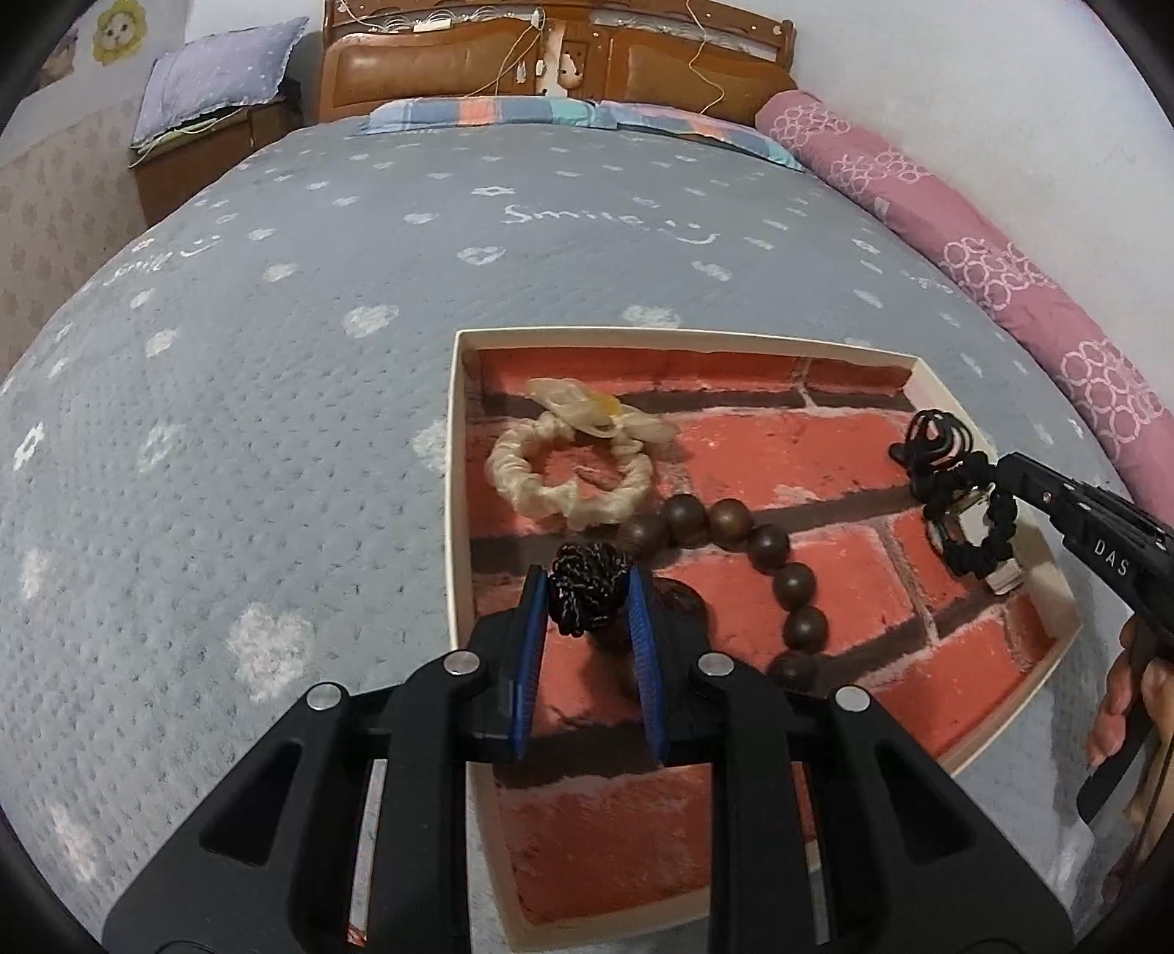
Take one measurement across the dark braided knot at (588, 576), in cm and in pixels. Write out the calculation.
Real size ≈ 2.6 cm
Edges: (588, 543), (588, 632)
Size in the image = 632 - 543 = 89 px
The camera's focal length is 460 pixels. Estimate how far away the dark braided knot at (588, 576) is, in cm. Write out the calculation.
Distance from the camera = focal length · real size / size in the image = 460 · 2.6 / 89 = 13.4 cm
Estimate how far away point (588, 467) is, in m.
0.203
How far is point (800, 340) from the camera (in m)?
0.249
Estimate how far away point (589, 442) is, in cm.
20.9
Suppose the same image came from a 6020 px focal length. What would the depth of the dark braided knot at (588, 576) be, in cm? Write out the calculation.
Distance from the camera = focal length · real size / size in the image = 6020 · 2.6 / 89 = 175.9 cm
